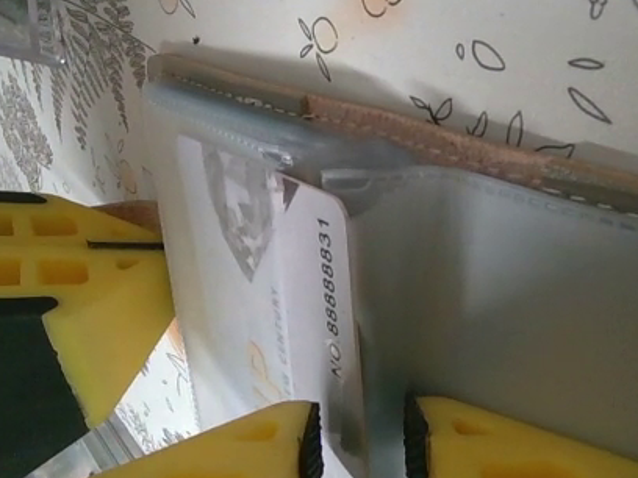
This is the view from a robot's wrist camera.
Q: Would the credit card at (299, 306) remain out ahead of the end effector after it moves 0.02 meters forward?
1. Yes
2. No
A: 2
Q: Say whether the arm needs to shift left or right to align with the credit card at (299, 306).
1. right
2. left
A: 2
